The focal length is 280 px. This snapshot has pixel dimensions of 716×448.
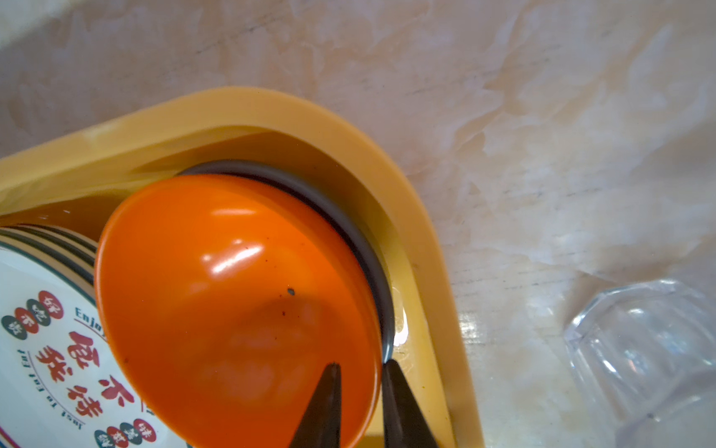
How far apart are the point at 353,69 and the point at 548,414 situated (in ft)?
0.644

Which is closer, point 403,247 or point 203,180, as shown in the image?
point 403,247

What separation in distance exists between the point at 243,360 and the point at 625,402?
0.192 metres

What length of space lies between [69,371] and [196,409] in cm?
13.9

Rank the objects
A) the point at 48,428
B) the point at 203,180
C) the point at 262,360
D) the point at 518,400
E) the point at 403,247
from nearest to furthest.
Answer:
the point at 403,247, the point at 203,180, the point at 262,360, the point at 518,400, the point at 48,428

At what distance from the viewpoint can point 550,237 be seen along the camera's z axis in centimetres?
12.7

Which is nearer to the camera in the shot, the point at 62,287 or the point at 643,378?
the point at 643,378

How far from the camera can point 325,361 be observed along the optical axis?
0.130m

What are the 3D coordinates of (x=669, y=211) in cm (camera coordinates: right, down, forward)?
(12.8, -0.5, 11.4)

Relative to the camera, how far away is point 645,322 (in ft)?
0.424

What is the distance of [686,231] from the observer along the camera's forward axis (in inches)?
4.52

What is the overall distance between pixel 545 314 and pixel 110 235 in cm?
18.8

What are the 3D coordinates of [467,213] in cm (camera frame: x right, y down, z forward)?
(5.1, -0.5, 13.2)

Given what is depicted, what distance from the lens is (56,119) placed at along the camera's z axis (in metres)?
0.165

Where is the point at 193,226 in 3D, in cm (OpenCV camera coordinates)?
(-6.4, 0.1, 11.1)

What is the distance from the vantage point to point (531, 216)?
12.6 cm

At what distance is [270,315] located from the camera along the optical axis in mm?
140

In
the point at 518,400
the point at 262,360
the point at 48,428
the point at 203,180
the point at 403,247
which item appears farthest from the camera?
the point at 48,428

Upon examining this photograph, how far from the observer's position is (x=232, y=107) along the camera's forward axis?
0.211 feet

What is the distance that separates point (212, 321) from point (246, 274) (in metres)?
0.026

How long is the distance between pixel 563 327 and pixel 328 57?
0.164m

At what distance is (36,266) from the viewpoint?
0.139m

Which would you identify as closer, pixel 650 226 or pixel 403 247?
pixel 403 247
